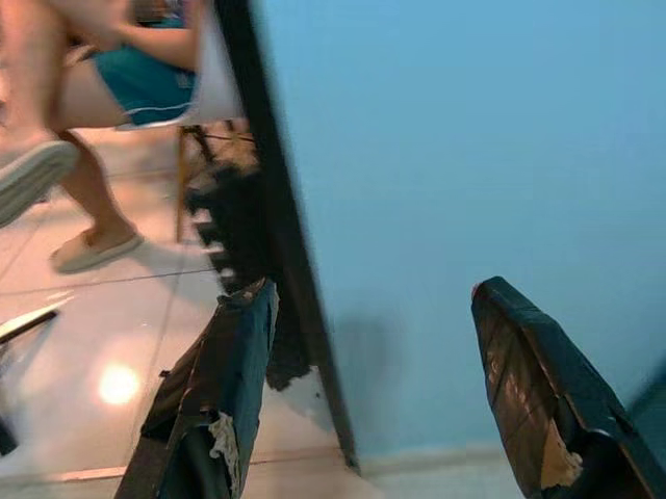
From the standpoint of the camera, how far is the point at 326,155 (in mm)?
295

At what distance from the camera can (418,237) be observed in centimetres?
35.7

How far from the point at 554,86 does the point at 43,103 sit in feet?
3.065

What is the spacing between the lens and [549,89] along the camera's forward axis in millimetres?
270

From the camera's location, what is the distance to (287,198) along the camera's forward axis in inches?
12.65

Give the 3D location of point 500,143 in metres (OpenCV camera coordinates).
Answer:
(0.118, -0.070, 0.297)

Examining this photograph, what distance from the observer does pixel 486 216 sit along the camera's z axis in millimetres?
345

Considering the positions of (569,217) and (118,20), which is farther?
(118,20)

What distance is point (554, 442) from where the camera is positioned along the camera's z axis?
0.065 metres

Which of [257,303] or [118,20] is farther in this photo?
[118,20]

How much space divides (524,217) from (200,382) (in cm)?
33.9

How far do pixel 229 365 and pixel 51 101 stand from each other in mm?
1007

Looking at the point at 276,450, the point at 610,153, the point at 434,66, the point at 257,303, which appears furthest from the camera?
the point at 276,450

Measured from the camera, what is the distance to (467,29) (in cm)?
23.9

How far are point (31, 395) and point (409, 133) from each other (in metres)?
1.051

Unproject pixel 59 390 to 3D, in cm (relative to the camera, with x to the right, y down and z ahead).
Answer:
(-60.9, 32.8, 93.6)

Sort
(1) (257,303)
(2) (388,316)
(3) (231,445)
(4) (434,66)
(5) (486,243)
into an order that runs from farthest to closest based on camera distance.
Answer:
1. (2) (388,316)
2. (5) (486,243)
3. (4) (434,66)
4. (1) (257,303)
5. (3) (231,445)

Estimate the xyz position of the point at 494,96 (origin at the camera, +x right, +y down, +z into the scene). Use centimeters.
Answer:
(10.4, -9.5, 27.0)

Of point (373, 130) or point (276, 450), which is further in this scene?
point (276, 450)

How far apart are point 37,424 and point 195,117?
2.375 feet

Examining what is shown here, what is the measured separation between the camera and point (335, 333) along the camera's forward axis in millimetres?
451

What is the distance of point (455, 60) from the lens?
0.252 meters

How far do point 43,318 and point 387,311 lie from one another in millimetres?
1027
